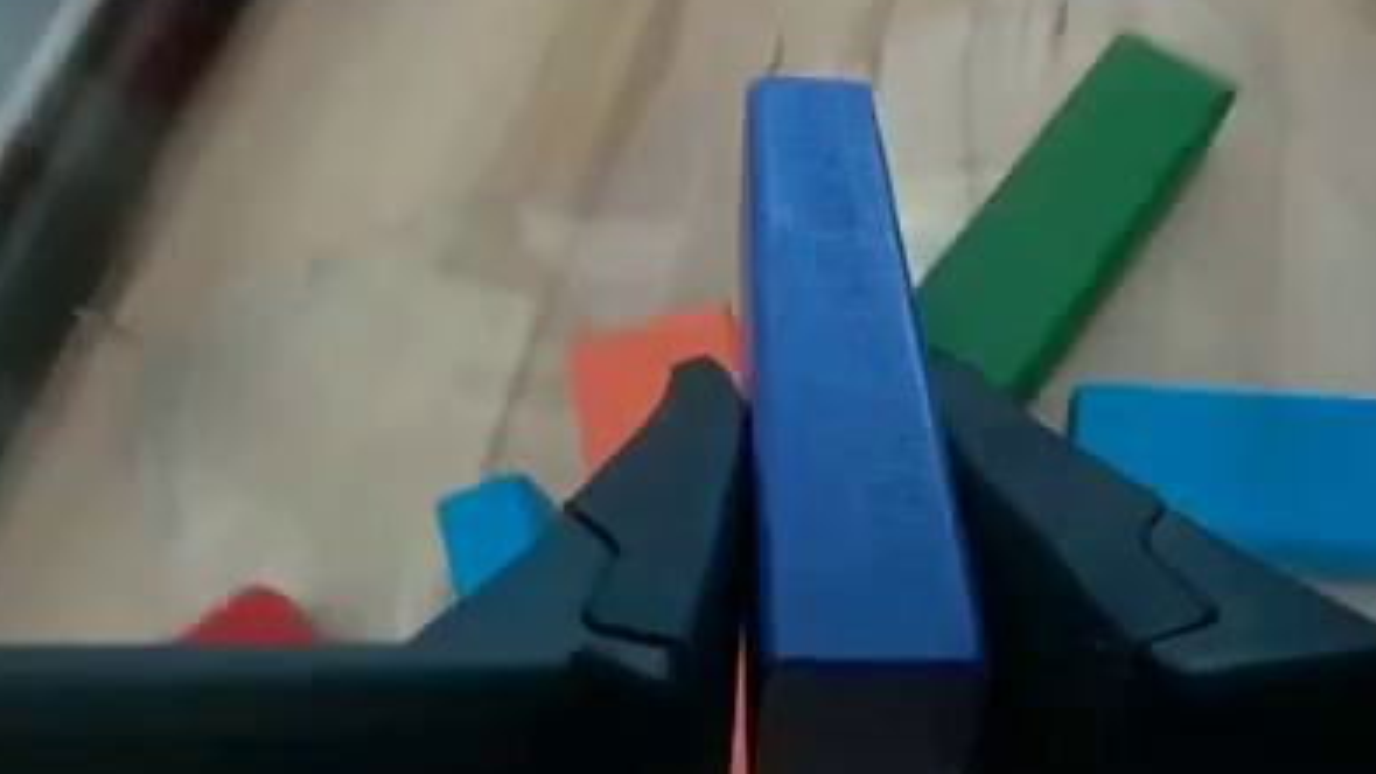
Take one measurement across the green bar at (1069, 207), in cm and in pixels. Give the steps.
Physical size ≈ 2.4 cm
Endpoints: (1016, 169), (1133, 252)
Apparent size = √((1133 - 1016)² + (252 - 169)²) = 143 px
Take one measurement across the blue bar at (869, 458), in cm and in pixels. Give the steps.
Physical size ≈ 1.4 cm
Endpoints: (752, 460), (945, 457)
Apparent size = √((945 - 752)² + (460 - 457)²) = 193 px
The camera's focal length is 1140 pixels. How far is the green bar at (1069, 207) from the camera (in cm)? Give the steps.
Depth = focal length × physical size / apparent size = 1140 × 2.4 / 143 = 19.1 cm
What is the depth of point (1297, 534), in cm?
16.4
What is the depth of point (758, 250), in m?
0.103
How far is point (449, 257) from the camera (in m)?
0.225
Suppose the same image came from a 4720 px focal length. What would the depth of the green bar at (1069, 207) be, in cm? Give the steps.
Depth = focal length × physical size / apparent size = 4720 × 2.4 / 143 = 79.2 cm
